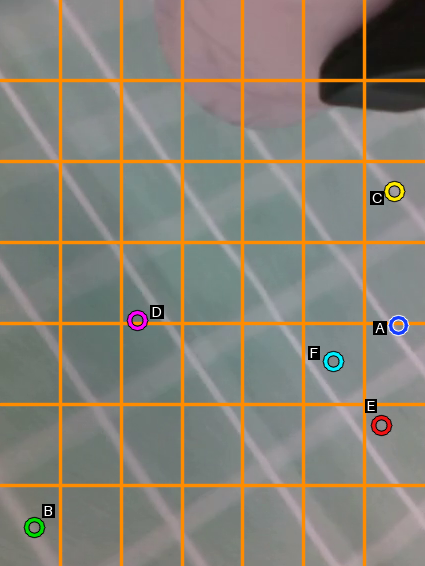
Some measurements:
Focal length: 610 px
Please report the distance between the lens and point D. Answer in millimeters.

274

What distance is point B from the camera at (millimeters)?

253

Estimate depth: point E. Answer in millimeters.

283

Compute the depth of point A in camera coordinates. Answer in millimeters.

290

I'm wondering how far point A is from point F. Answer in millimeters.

35

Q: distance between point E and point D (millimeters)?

123

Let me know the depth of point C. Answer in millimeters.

306

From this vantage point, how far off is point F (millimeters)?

289

